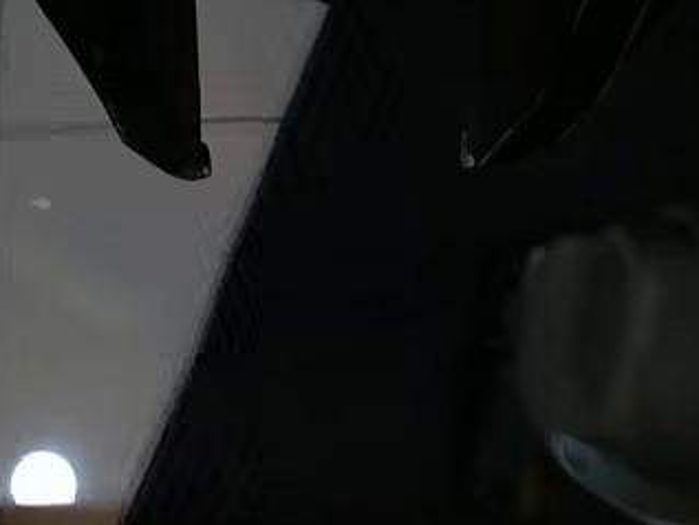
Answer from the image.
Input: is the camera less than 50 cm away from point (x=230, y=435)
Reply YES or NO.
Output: NO
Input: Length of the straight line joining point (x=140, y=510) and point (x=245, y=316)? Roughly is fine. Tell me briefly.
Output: Somewhere around 16 cm.
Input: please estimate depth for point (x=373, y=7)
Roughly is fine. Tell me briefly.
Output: 70 cm, roughly.
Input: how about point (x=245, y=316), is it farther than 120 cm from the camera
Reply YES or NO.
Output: NO
